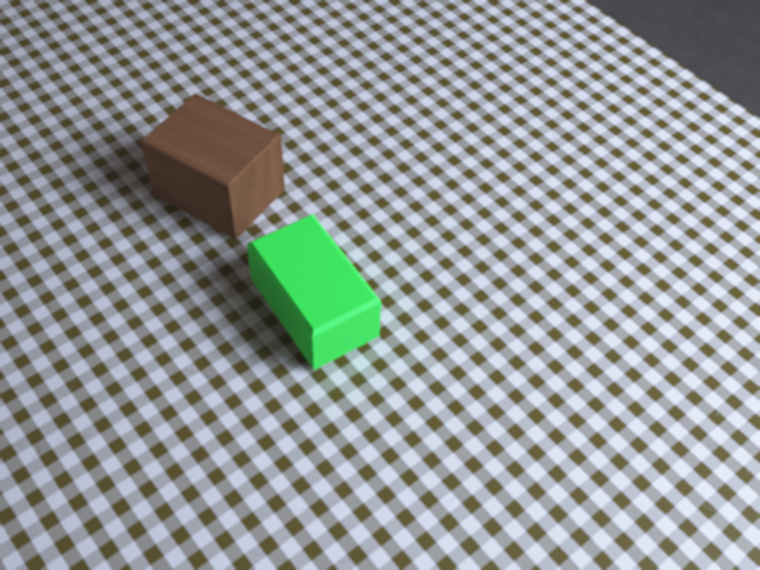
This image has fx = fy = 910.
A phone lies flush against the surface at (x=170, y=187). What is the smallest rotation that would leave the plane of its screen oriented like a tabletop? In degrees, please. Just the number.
90
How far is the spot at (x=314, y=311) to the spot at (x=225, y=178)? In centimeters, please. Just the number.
6
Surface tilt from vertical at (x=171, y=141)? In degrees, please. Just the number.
90
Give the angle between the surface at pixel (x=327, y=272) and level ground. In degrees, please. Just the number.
0
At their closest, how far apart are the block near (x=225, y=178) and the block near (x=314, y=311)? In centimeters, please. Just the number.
2
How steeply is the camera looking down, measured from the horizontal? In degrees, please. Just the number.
53
